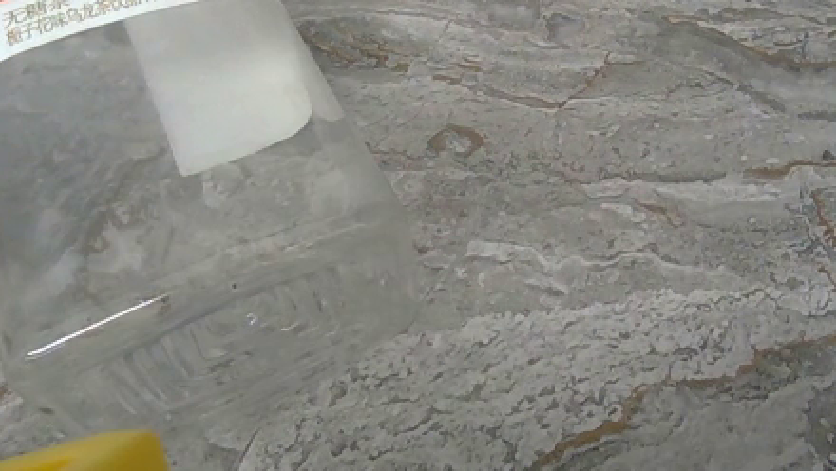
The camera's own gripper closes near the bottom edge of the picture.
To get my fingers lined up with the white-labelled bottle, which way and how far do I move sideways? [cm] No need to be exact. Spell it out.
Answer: left by eight centimetres
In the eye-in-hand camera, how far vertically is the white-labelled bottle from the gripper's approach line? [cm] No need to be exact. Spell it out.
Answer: up by two centimetres
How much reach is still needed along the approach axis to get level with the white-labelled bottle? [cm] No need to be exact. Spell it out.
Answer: seven centimetres
